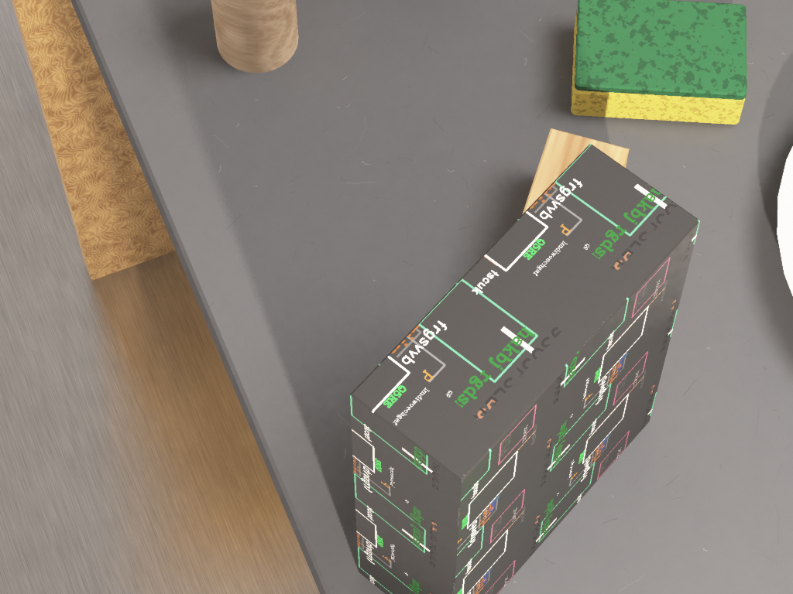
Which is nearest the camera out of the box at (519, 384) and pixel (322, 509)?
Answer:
The box at (519, 384).
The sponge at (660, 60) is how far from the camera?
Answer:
Approx. 1130 millimeters.
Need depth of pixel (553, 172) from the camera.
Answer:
Approx. 1078 millimeters.
